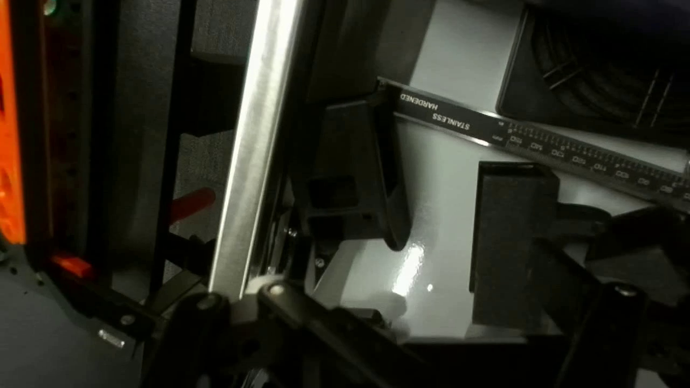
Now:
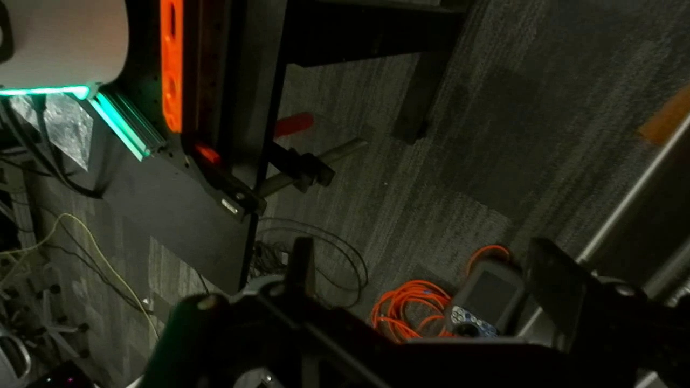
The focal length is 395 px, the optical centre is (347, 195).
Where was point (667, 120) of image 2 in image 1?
hidden
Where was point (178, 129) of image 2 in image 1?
[19, 239]
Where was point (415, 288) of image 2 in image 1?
hidden
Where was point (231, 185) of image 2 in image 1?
[112, 304]
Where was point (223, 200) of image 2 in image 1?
[101, 331]
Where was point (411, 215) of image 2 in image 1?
hidden
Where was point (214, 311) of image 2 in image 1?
on the gripper
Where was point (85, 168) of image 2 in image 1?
out of view
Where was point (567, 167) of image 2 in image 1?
hidden
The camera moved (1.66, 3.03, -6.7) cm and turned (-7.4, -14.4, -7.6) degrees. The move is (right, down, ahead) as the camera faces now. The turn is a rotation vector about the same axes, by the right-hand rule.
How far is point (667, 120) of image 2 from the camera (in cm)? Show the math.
Same point in image 1: hidden, so can't triangulate
Depth ≈ 87.8 cm
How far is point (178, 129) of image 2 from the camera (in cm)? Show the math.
Same point in image 1: (19, 239)
Lens distortion: small
With the camera's turn undone = (19, 239) rotated by (7.4, 14.4, 7.6) degrees = (161, 154)
Disparity in y = 154 − 129 = 25 px
Pixels from centre = 154 − 195 = -41 px
Depth = (focal length × move down − pixels from centre × move ahead) / disparity = (395 × 3.03 − (-41) × (-6.7)) / 25 = (1196.85 − 274.7) / 25 = 922.15 / 25 = 36.9 cm
